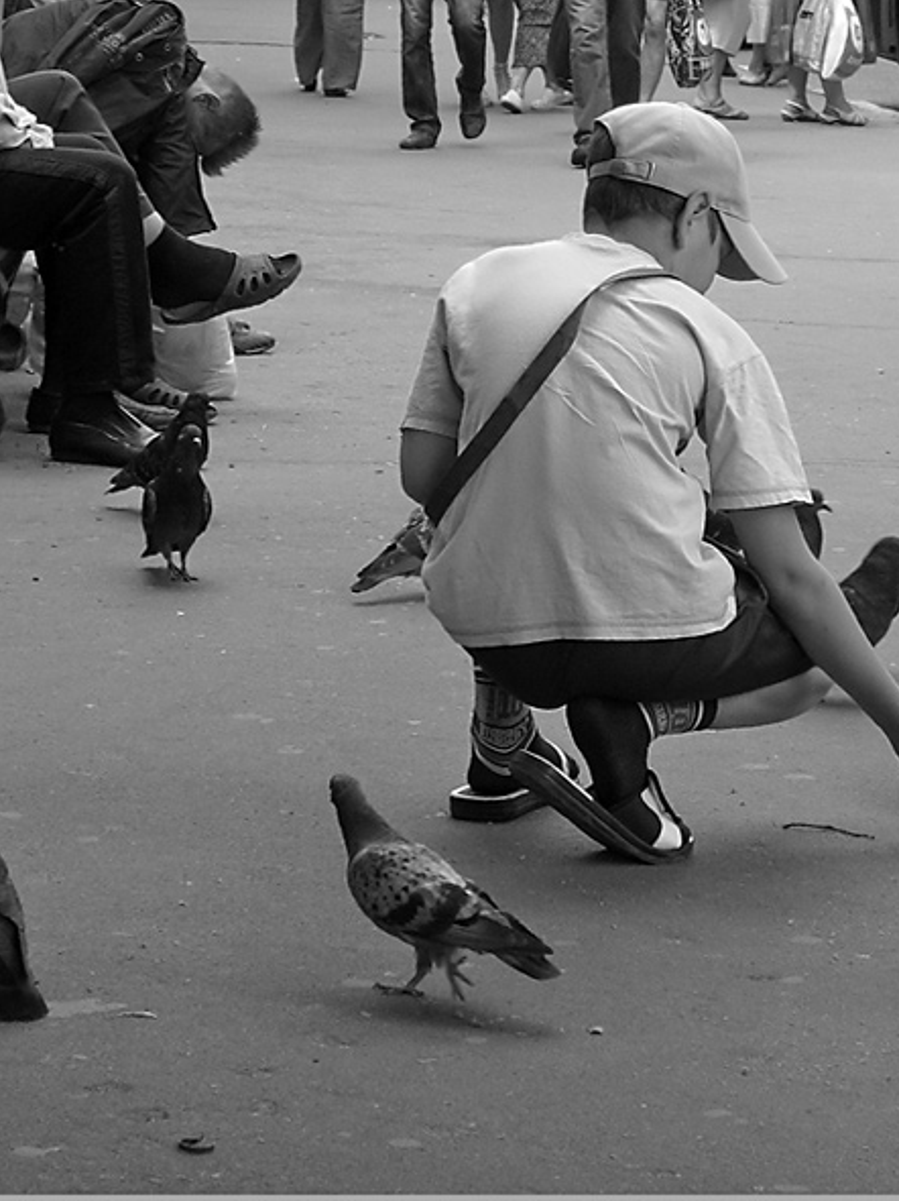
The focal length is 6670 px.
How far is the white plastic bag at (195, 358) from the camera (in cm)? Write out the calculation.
Opposite edges: (216, 316), (216, 401)
Physical size ≈ 24.5 cm
Apparent size = 401 - 316 = 85 px
Distance = focal length * physical size / apparent size = 6670 * 24.5 / 85 = 1922.5 cm
